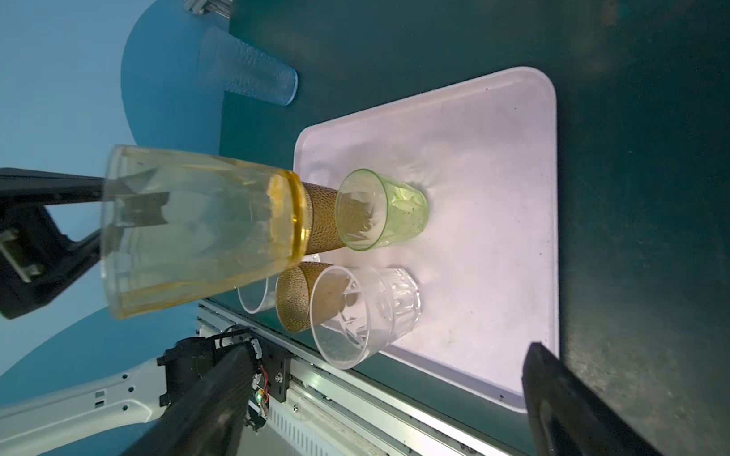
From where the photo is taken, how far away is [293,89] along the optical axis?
0.519 m

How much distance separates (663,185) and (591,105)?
0.240 ft

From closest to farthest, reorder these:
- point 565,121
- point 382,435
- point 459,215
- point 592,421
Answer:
point 592,421 < point 565,121 < point 459,215 < point 382,435

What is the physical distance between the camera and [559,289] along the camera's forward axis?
0.239m

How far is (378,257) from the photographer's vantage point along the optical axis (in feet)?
1.230

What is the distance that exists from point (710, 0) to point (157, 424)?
0.338 meters

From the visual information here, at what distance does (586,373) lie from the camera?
22.9cm

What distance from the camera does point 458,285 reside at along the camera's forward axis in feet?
0.980

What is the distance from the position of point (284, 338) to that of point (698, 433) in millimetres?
479

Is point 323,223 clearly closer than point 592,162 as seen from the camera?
No

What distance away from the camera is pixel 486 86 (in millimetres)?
274

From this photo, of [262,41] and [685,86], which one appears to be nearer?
[685,86]

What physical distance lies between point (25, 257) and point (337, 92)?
36.7 centimetres

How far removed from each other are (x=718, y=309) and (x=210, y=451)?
270mm

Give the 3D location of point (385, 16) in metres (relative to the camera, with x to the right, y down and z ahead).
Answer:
(0.028, -0.265, 0.374)

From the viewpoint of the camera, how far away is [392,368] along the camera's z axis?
14.25 inches

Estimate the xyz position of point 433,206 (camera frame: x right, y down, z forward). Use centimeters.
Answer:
(7.4, -2.3, 31.9)

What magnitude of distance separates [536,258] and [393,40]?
0.296m

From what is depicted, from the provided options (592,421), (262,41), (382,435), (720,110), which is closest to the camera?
(592,421)

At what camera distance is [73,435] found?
383 mm

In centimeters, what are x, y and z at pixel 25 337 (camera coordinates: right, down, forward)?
(-62.7, 18.5, 61.9)

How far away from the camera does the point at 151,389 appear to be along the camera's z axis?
1.382 feet

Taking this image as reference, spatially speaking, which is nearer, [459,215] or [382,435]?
[459,215]
